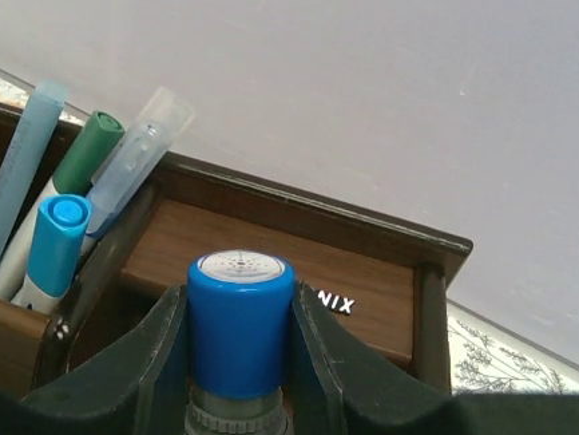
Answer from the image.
**Question:** The surface at (312, 98) is how far from the surface at (270, 281)?
A) 134 millimetres B) 196 millimetres C) 287 millimetres
**Answer:** C)

**Question:** What's the camera depth reading for the surface at (154, 281)?
A) 17 millimetres B) 36 millimetres C) 76 millimetres D) 163 millimetres
**Answer:** D)

**Question:** What's the distance from my viewpoint to the surface at (117, 244)?
A) 94 millimetres B) 163 millimetres
**Answer:** B)

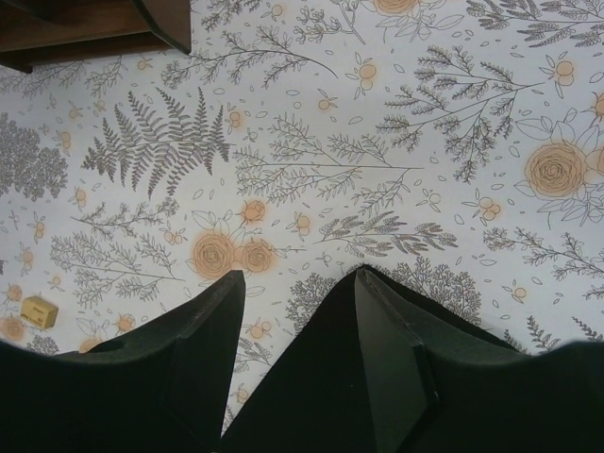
**Question:** The surface at (493, 52) is how far from the surface at (306, 146)?
A) 155 millimetres B) 252 millimetres C) 96 millimetres D) 408 millimetres
**Answer:** A)

**Question:** What's the camera depth reading for the surface at (393, 168)?
A) 640 millimetres B) 1400 millimetres C) 292 millimetres D) 133 millimetres
**Answer:** C)

**Question:** What's the distance from my viewpoint to the surface at (493, 52)?
A) 270 millimetres B) 171 millimetres
**Answer:** A)

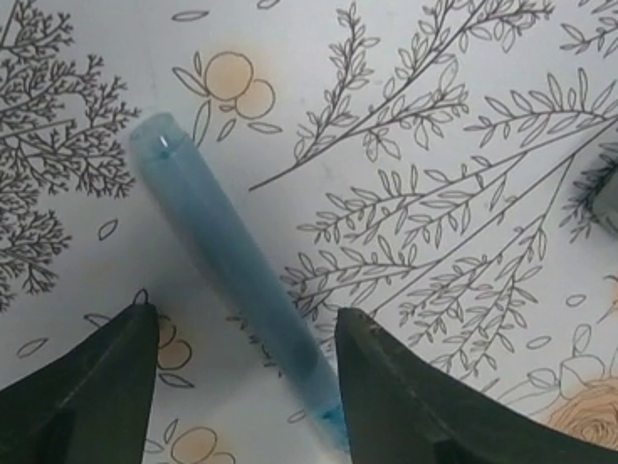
**Question:** The surface at (375, 106) is how far from the surface at (570, 229)?
A) 34 millimetres B) 68 millimetres
**Answer:** B)

**Question:** What's the camera depth reading for the surface at (96, 26)?
A) 244 millimetres B) 60 millimetres C) 121 millimetres
**Answer:** C)

**Question:** What's the distance from my viewpoint to the surface at (375, 106)?
A) 235 millimetres B) 146 millimetres
**Answer:** B)

